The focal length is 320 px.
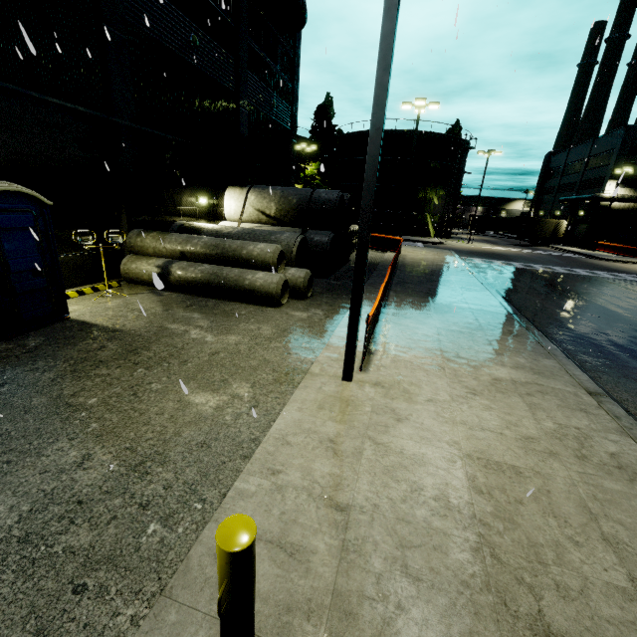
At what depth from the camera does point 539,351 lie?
759 cm

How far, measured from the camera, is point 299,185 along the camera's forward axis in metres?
44.5

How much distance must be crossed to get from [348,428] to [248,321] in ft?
15.8

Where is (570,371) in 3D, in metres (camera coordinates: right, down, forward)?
(5.25, 1.11, 6.62)

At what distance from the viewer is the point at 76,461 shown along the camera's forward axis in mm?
3736

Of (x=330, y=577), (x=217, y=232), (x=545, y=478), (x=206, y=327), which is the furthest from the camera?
(x=217, y=232)

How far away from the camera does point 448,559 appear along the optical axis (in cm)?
284

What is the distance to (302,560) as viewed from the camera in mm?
2742

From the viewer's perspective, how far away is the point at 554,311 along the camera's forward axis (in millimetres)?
12289

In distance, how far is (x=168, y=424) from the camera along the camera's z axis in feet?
14.6

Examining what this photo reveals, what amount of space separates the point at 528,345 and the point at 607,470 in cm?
433

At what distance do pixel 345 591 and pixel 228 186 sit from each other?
53.2 ft

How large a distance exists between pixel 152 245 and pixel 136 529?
32.1 feet

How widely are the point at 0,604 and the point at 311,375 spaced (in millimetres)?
4175

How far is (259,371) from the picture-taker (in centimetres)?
601

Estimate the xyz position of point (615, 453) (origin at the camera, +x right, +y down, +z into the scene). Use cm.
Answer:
(406, 184, 436)

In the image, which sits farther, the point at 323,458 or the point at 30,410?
the point at 30,410

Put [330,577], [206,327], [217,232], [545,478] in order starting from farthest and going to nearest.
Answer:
[217,232] > [206,327] > [545,478] > [330,577]

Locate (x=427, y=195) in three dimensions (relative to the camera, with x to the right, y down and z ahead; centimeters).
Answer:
(1376, -1552, 4022)

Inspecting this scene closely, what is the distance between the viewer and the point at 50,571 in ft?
8.70

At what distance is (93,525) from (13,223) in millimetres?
6405

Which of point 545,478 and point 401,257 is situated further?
point 401,257

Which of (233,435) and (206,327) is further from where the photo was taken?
(206,327)
